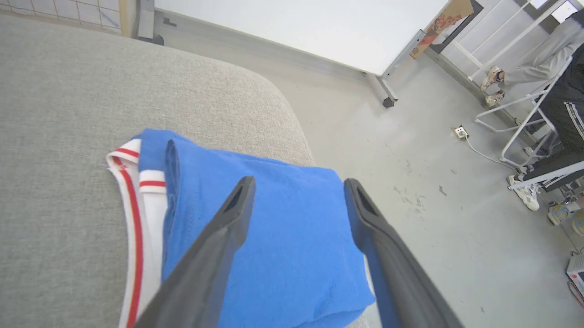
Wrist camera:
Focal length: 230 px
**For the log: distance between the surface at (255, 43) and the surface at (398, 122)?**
approximately 91.8cm

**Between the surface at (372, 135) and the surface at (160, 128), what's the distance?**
approximately 107.8cm

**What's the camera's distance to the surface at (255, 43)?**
approximately 113.7cm

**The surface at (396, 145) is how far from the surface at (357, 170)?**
approximately 41.1cm

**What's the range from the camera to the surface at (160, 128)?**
approximately 21.4cm

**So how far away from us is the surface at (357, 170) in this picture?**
approximately 93.5cm

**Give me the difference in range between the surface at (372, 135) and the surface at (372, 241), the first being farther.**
approximately 107.0cm

